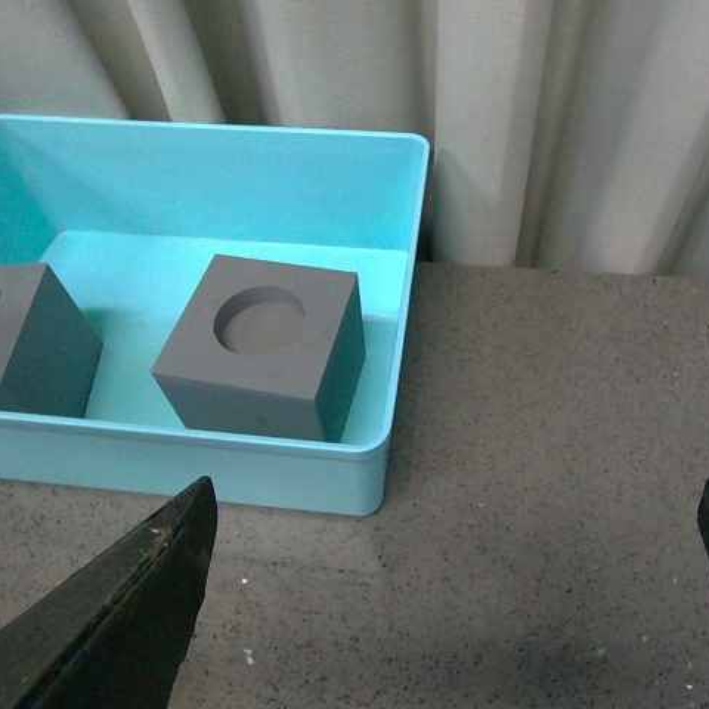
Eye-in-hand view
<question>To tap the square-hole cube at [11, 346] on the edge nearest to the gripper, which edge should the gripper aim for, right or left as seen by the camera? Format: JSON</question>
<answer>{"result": "right"}</answer>
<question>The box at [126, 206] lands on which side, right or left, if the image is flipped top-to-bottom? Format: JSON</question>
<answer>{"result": "left"}</answer>
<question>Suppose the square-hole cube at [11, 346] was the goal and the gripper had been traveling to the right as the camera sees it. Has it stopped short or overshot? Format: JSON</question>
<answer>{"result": "overshot"}</answer>
